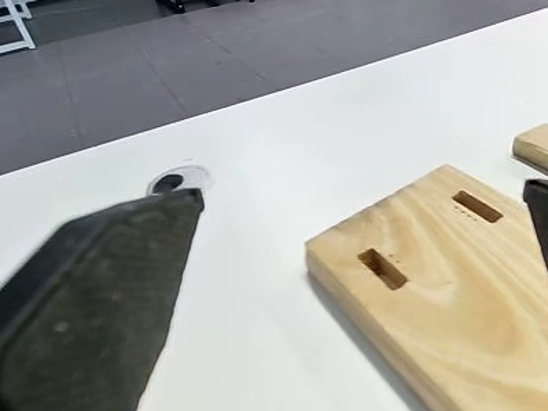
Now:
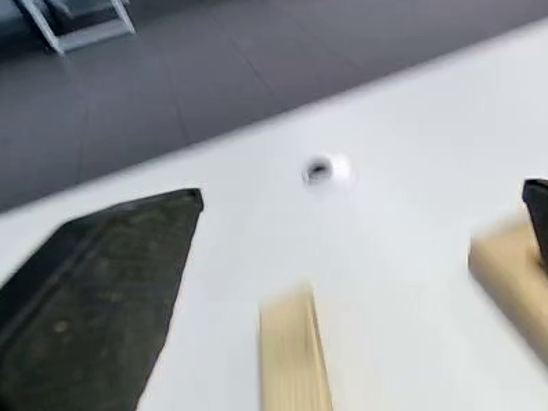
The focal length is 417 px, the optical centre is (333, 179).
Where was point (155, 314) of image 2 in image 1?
on the gripper
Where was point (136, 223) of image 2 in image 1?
on the gripper
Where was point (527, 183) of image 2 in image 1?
on the gripper
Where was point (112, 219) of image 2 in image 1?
on the gripper
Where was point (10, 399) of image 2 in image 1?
on the gripper
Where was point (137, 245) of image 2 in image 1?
on the gripper
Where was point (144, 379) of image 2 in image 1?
on the gripper
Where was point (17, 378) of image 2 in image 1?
on the gripper
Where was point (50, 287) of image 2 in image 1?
on the gripper
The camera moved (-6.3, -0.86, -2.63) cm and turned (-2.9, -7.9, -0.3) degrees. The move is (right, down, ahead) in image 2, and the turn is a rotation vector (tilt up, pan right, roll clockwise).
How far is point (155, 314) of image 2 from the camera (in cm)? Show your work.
Same point in image 1: it moves with the camera, so can't triangulate
Estimated depth ≈ 7.8 cm
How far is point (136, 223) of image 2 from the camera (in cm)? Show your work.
Same point in image 1: it moves with the camera, so can't triangulate
Estimated depth ≈ 7.3 cm
